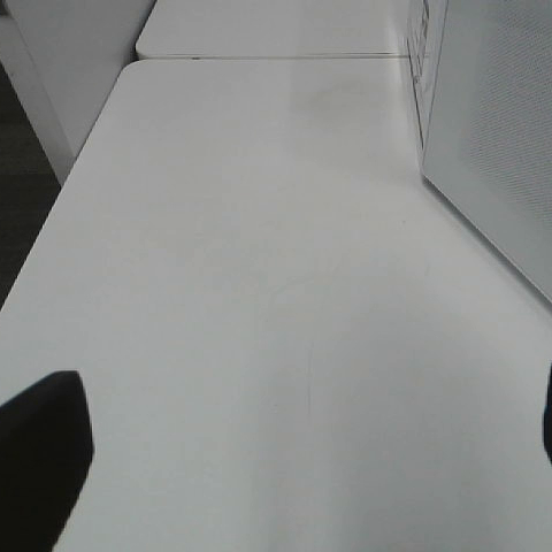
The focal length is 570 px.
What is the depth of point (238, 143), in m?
0.593
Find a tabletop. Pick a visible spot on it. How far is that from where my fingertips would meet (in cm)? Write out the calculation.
Where the fingertips would meet: pixel (311, 400), depth ≈ 12.1 cm
Tabletop: pixel (292, 289), depth ≈ 45.9 cm
Forward = object depth − fingertip depth = 45.9 − 12.1 = 33.8 cm
Right of the fingertips ≈ -1.5 cm
Down from the fingertips ≈ -0.1 cm
Straight-line distance = √(forward² + right² + down²) = √(33.8² + (-1.5)² + (-0.1)²) = 33.8 cm
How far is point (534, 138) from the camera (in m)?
0.387
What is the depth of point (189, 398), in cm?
39.4
